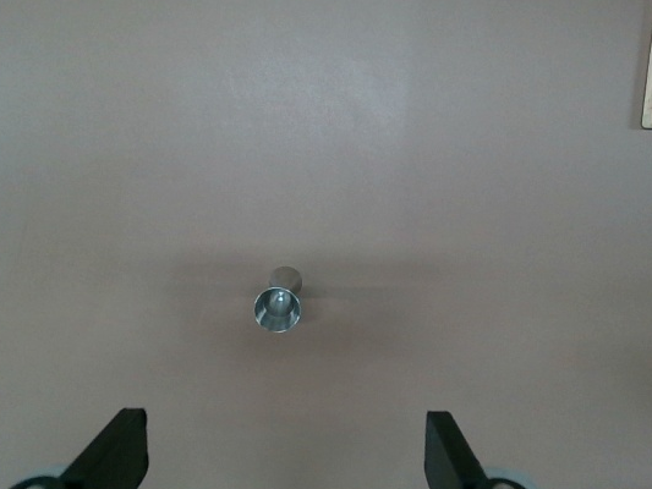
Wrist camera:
The scene depth at the spot at pixel (316,399) is 62.5 centimetres.
A straight line from the spot at pixel (316,399) to the spot at pixel (44,170) would be 44.4 centimetres long.
The distance from the camera to the spot at pixel (604,215) is 58.1 centimetres.
The spot at pixel (44,170) sits 56.4 centimetres from the camera.
